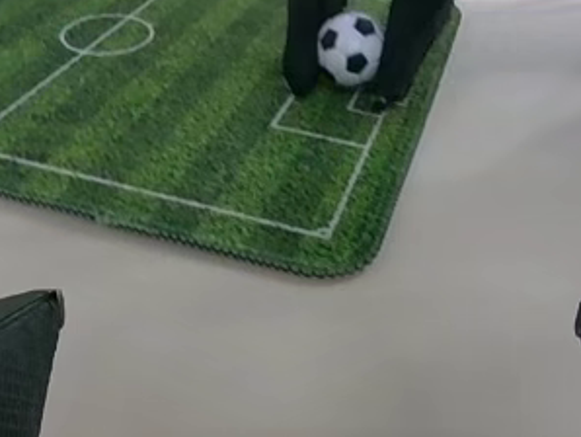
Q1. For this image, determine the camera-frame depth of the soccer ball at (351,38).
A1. around 0.223m

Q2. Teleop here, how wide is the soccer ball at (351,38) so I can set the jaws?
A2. around 0.018m

